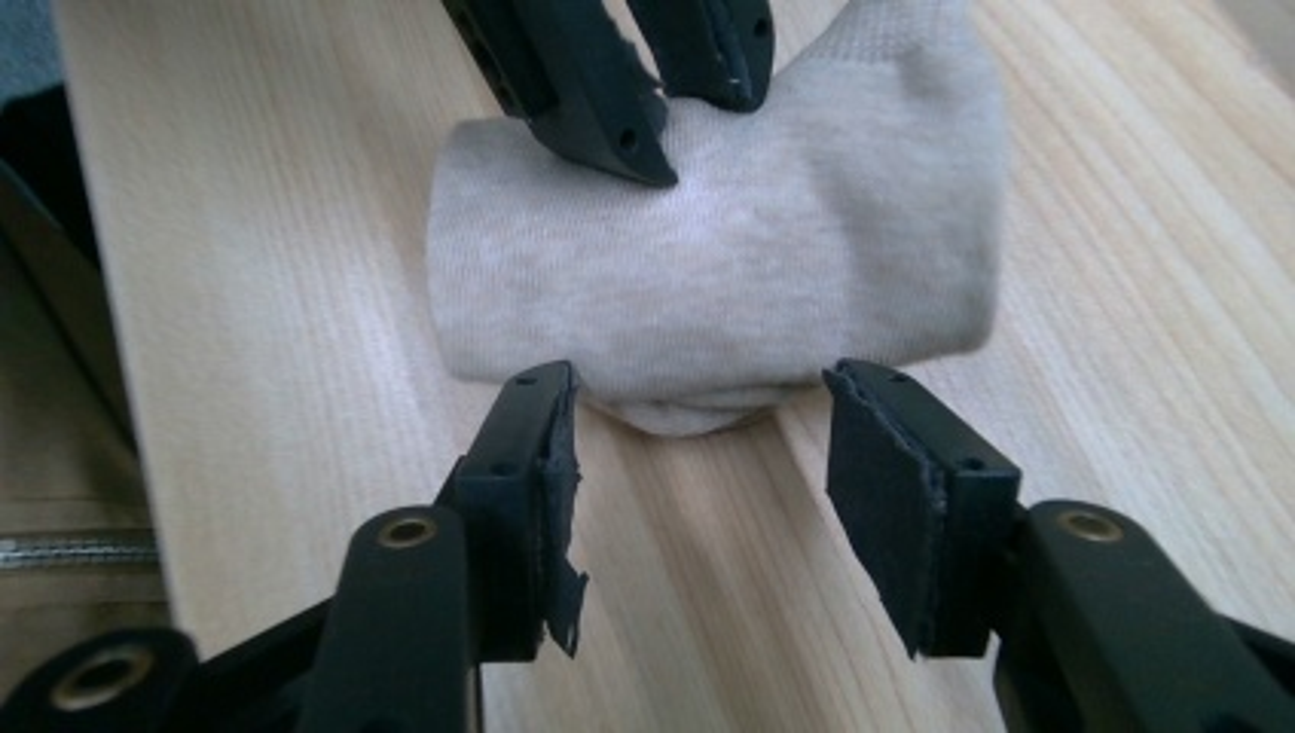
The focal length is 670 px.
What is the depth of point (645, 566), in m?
0.114
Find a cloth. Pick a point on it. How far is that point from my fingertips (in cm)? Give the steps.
Where the fingertips would meet: pixel (699, 405), depth ≈ 11.2 cm
Cloth: pixel (810, 255), depth ≈ 9.6 cm
Forward = object depth - fingertip depth = 9.6 - 11.2 = -1.6 cm
Right of the fingertips ≈ 1.5 cm
Down from the fingertips ≈ -2.3 cm
Total distance = √(forward² + right² + down²) = √((-1.6)² + 1.5² + (-2.3)²) = 3.2 cm
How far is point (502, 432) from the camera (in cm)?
7.2
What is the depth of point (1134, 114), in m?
0.135
